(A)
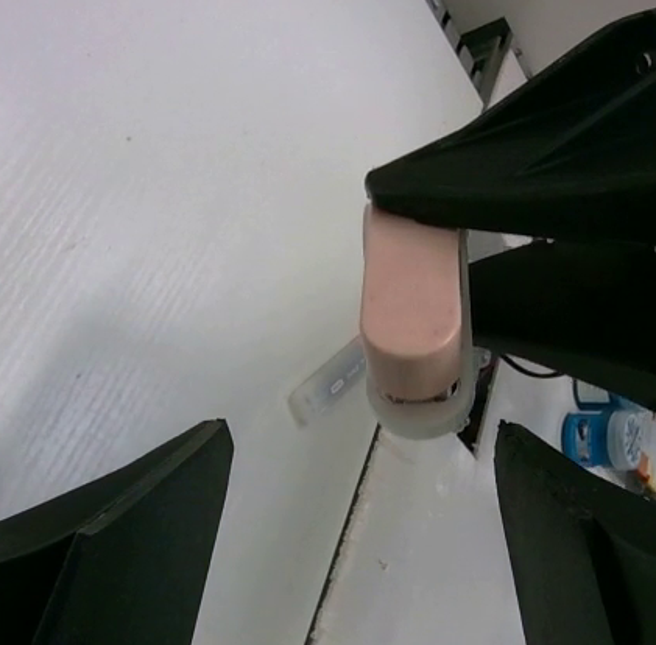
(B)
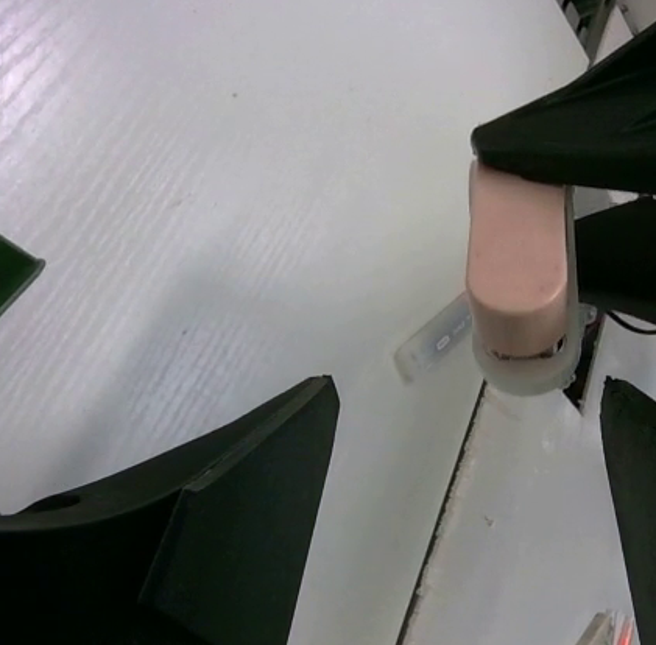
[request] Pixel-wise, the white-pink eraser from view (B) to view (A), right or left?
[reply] left
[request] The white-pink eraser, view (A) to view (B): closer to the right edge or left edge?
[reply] right edge
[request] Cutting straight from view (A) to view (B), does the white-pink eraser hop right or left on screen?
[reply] right
